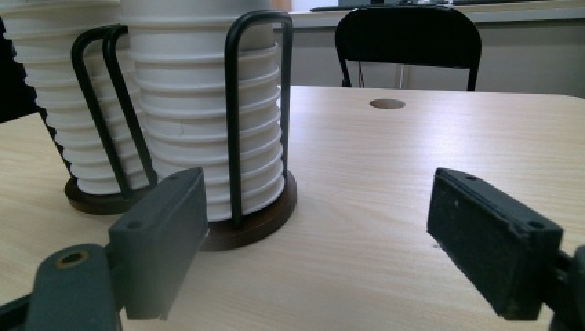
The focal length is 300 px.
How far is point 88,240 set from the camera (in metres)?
0.21

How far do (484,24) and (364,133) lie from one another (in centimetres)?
131.8

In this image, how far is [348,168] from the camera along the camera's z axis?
273 millimetres

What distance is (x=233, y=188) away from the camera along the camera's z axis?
17.6 centimetres

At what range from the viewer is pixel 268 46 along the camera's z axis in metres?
0.17

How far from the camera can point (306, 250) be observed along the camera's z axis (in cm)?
18.7

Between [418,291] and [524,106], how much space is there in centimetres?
36.5

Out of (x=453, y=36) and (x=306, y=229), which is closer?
(x=306, y=229)

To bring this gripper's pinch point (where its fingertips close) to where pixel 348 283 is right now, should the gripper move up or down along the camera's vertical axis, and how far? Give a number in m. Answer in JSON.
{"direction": "down", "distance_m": 0.058}

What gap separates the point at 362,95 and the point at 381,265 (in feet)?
1.15

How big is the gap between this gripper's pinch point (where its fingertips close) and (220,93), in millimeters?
78

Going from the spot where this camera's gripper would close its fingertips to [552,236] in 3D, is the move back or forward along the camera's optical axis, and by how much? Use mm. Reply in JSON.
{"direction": "back", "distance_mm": 51}

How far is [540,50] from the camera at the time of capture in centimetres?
124.6

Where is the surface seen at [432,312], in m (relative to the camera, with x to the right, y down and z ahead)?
(0.068, 0.072, 0.145)

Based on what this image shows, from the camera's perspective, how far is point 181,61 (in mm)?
146

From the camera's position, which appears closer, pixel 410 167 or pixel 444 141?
pixel 410 167

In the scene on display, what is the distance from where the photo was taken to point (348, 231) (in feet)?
0.66

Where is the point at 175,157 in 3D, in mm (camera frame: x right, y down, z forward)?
(-67, -4, 173)

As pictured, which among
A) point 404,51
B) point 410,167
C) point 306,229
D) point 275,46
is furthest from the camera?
point 404,51

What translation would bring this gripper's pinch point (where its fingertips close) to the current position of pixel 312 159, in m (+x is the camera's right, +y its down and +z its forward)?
(0.011, -0.012, 0.181)

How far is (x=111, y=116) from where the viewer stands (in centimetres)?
20.8

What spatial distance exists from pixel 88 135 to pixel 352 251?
19.6 centimetres

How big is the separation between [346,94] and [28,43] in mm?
394

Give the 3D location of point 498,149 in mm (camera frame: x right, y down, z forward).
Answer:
(200, -15, 289)

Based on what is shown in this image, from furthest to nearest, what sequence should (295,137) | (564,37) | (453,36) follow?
(564,37), (453,36), (295,137)

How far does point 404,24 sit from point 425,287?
86.8 cm
